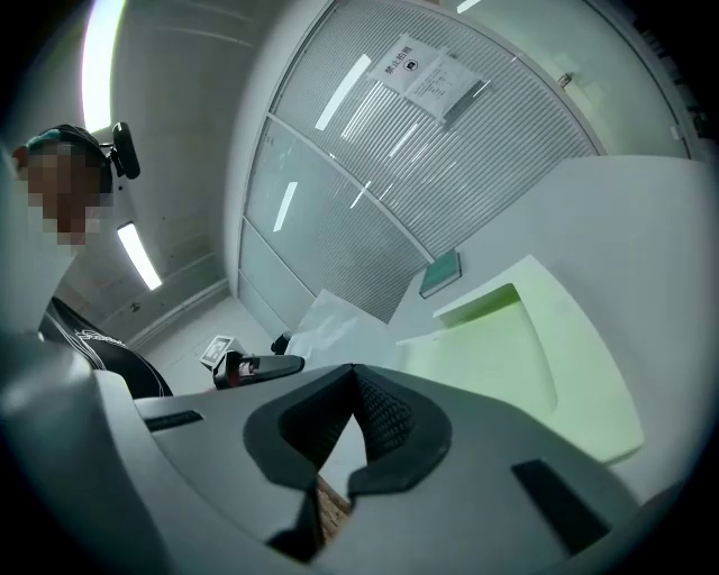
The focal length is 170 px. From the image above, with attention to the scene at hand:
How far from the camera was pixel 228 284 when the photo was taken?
9.499 feet

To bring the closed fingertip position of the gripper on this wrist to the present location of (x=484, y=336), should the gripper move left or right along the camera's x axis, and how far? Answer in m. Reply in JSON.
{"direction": "right", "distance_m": 0.243}

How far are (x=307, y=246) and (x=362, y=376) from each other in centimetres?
143.1

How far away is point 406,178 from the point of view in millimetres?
797

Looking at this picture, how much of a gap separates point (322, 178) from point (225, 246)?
7.076ft

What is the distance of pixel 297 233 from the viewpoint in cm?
138.4

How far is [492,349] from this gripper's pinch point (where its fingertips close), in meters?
0.269

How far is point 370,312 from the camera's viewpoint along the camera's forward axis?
1441 millimetres

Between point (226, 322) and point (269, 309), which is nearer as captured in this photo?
point (269, 309)

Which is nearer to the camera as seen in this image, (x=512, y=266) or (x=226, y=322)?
(x=512, y=266)

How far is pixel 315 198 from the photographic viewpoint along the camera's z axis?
3.711ft

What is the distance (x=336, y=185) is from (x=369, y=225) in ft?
1.107

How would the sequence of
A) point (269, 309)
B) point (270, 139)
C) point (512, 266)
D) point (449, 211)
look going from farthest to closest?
point (269, 309), point (270, 139), point (449, 211), point (512, 266)

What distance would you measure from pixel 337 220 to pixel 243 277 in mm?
2141

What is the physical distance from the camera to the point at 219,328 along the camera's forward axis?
8.939ft

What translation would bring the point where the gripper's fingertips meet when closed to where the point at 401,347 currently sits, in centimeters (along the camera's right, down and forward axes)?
(13.2, 13.5, 36.5)

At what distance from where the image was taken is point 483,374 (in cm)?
21.1

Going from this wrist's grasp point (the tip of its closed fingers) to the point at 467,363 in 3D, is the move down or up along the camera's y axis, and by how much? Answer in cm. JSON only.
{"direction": "down", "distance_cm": 8.8}

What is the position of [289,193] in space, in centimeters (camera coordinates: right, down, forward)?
(-55.5, -71.9, 121.3)

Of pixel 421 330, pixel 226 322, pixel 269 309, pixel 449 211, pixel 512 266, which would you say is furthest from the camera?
pixel 226 322

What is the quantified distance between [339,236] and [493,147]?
1045 mm

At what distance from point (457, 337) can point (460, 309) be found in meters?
0.062

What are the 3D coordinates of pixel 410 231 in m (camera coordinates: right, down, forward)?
(0.299, -0.298, 0.934)

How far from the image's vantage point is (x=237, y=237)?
6.126 ft

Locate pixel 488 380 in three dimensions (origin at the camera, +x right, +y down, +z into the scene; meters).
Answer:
(0.192, 0.144, 0.196)

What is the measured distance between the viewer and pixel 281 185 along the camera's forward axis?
3.966 feet

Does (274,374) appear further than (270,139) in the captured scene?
No
